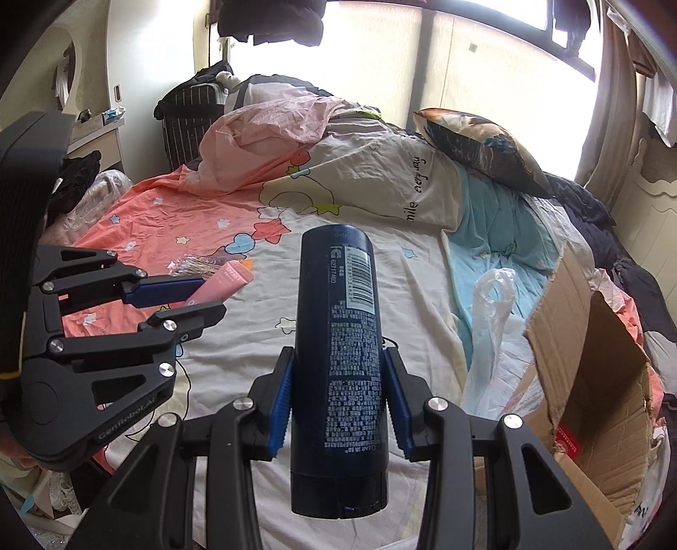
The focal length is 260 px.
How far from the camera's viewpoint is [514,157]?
1.485ft

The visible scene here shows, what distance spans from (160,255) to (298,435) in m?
0.491

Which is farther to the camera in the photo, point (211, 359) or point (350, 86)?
point (350, 86)

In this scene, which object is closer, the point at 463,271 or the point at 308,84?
the point at 463,271

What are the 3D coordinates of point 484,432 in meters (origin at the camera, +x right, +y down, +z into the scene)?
(0.047, 0.046, 0.065)

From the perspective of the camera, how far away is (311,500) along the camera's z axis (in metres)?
0.072

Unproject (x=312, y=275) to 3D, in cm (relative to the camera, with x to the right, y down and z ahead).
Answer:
(-1.2, -0.6, 11.8)

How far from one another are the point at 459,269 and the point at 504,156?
31.8 centimetres

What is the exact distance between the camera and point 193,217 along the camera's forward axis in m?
0.520

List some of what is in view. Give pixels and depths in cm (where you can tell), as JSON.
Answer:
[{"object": "open cardboard box", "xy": [592, 360]}, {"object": "white plastic bag", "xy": [490, 322], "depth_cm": 31.2}, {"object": "tall dark blue bottle", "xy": [338, 339], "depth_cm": 10.1}]

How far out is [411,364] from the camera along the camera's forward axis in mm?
320

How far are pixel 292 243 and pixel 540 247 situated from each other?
568mm

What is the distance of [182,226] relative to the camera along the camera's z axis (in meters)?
0.498

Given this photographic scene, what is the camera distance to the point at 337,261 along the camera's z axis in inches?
4.63

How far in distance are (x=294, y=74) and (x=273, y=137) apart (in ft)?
3.023

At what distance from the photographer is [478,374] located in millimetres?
288

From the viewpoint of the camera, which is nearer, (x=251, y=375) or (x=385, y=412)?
(x=385, y=412)

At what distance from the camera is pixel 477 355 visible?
300mm
